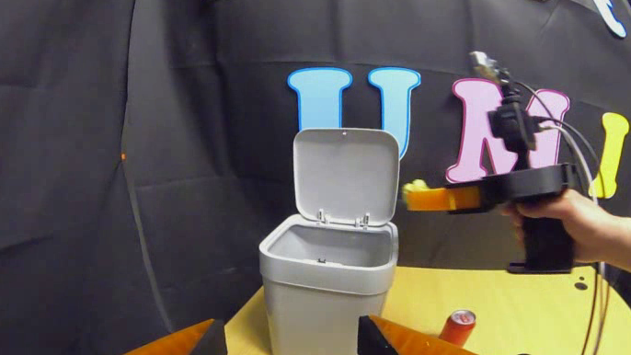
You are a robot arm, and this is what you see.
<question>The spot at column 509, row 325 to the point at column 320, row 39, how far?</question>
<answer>Around 0.941 meters, point to point.</answer>
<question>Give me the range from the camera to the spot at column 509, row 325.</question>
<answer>It's about 0.520 meters away.</answer>
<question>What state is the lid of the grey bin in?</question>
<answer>Open, standing up</answer>
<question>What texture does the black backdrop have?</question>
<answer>Creased and wrinkled, like cloth</answer>
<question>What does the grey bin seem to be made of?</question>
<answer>The grey bin seems to be made of plastic.</answer>
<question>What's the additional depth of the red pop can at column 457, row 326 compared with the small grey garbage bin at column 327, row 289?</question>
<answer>About 0.072 meters further away.</answer>
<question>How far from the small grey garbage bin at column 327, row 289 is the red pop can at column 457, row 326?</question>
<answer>The distance is about 0.308 meters.</answer>
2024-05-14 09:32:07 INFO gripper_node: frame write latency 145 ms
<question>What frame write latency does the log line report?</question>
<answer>The log line reports a frame write latency of 145 ms.</answer>
